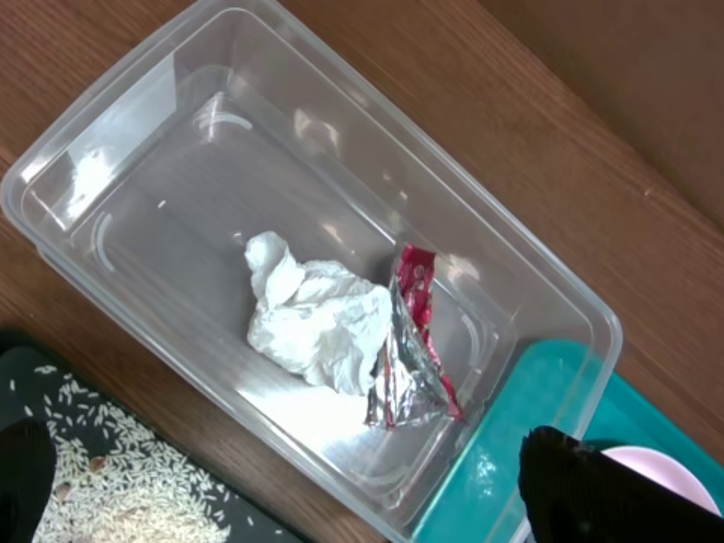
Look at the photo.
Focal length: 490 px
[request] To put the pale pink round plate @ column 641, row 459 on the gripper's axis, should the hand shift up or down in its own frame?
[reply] down
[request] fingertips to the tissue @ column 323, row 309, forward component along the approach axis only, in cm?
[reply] 20 centimetres
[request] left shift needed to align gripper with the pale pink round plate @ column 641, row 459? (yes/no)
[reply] no
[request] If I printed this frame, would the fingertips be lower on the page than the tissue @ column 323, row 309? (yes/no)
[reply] yes
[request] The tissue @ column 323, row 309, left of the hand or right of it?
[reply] right
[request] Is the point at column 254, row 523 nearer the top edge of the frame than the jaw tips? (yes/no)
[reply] no
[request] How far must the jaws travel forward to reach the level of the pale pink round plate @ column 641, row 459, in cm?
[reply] 21 centimetres
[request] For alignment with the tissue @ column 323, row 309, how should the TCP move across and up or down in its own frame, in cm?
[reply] right 2 centimetres, down 9 centimetres
